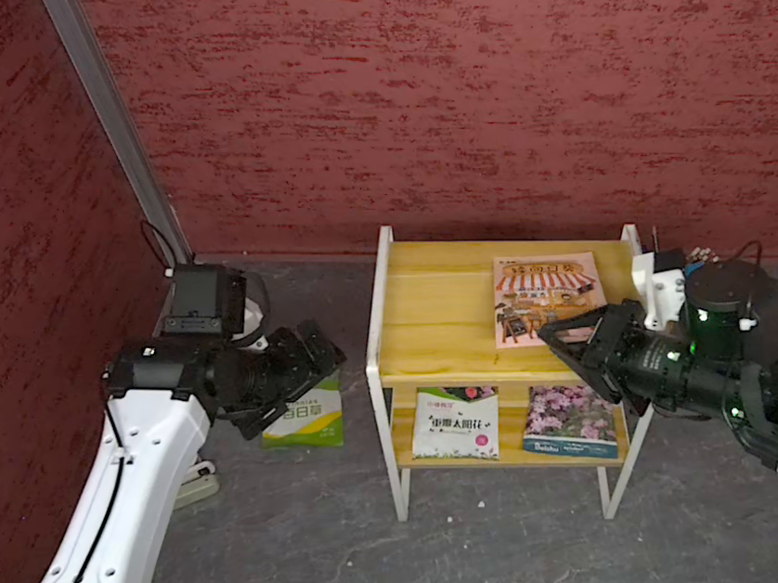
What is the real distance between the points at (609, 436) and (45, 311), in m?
0.750
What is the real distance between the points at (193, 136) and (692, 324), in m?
0.889
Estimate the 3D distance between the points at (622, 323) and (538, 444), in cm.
29.7
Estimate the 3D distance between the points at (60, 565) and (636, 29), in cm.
89.2
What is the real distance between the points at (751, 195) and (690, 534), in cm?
59.7
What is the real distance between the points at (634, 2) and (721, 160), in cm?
32.3
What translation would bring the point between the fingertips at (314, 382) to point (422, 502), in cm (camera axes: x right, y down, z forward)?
11.7, 18.1, 14.4
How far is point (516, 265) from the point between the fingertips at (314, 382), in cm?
27.5
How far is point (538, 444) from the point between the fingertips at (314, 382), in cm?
27.8
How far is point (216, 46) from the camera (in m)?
0.952
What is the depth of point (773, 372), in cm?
47.3
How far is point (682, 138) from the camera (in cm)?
107.1
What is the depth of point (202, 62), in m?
0.973
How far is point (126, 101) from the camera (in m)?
1.017
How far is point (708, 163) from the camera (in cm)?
111.3
